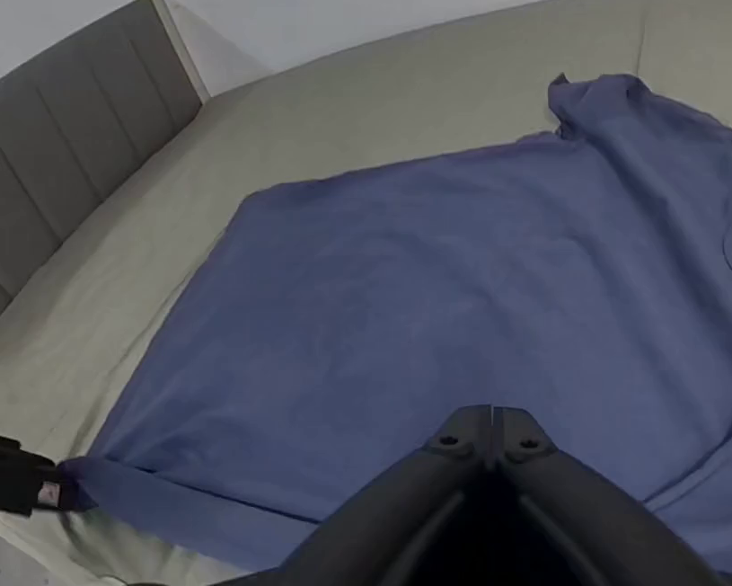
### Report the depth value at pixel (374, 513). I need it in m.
0.08 metres

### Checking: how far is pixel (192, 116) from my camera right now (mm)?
1349 millimetres

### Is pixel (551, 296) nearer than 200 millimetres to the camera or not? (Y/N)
N

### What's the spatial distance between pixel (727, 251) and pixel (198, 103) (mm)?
1400 millimetres

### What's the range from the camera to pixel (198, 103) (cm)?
137 centimetres

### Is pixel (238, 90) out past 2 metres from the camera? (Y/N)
N

